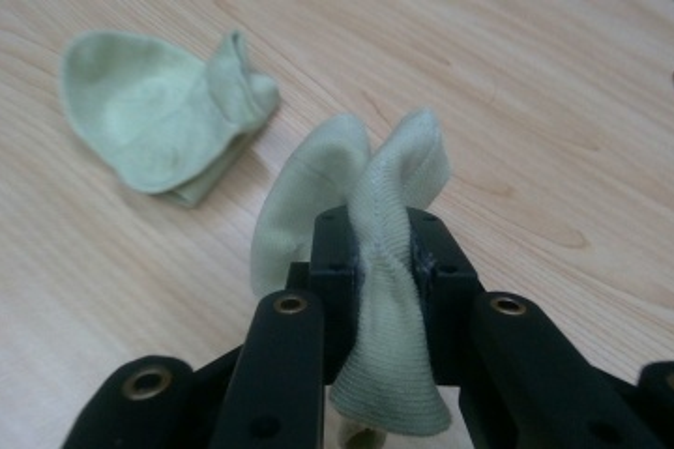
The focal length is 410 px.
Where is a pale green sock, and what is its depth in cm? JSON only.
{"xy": [161, 107], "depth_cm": 21.1}
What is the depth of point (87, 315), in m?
0.161
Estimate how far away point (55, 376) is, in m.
0.150
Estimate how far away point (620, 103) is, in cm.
25.3
